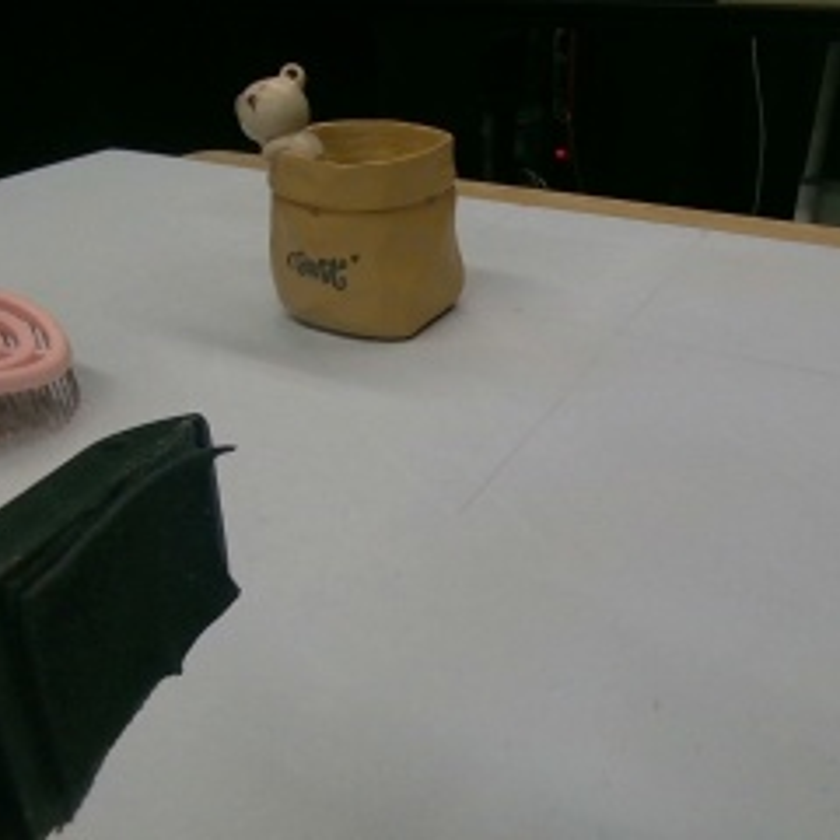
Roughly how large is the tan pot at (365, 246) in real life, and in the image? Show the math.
Actual size: about 7.6 cm
Edge pixels: (271, 229), (453, 229)
Size in pixels = 453 - 271 = 182 px
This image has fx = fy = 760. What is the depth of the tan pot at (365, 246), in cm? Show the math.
Depth = focal length * actual size / size in pixels = 760 * 7.6 / 182 = 31.7 cm
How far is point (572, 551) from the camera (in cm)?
21.7
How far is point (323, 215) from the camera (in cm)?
29.9
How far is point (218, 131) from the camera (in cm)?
152.5
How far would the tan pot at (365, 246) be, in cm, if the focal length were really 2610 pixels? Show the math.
Depth = focal length * actual size / size in pixels = 2610 * 7.6 / 182 = 109.0 cm
